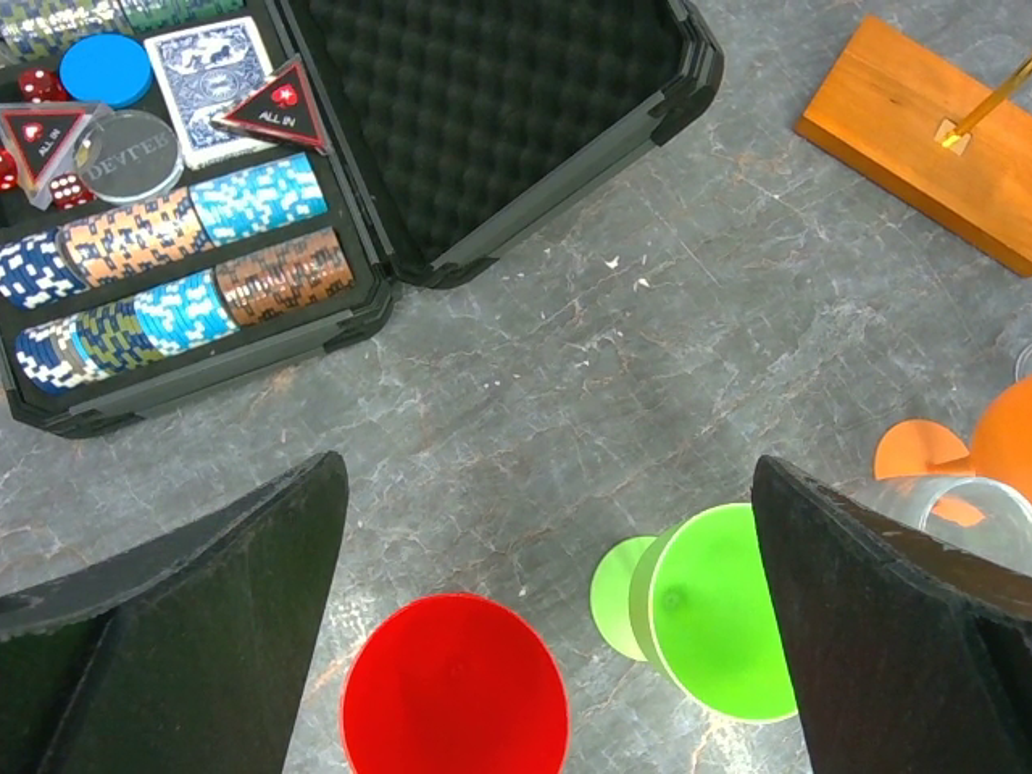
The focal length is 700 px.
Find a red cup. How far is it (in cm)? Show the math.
Location: (452, 694)
Edges: (345, 683), (561, 683)
Size in pixels = 561 − 345 = 216 px
Actual size ≈ 8.0 cm
Depth = focal length × actual size ÷ size in pixels = 700 × 8.0 ÷ 216 = 25.9 cm
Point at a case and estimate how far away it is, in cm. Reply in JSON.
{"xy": [495, 100], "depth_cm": 39.1}
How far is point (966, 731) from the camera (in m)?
0.07
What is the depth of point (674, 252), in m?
0.49
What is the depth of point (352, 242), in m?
0.41
